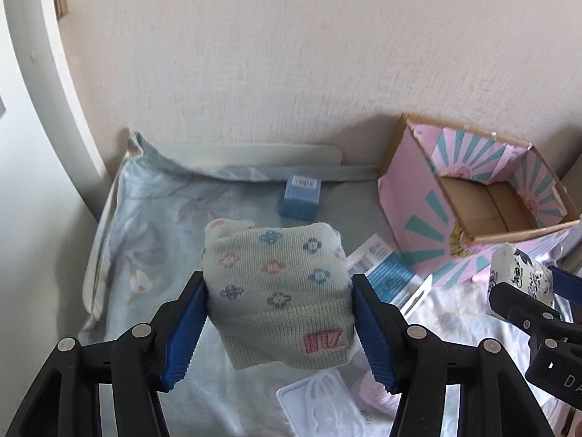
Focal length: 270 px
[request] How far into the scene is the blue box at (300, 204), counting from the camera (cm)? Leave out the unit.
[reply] 31
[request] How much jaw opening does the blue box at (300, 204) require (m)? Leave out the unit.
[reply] 0.04
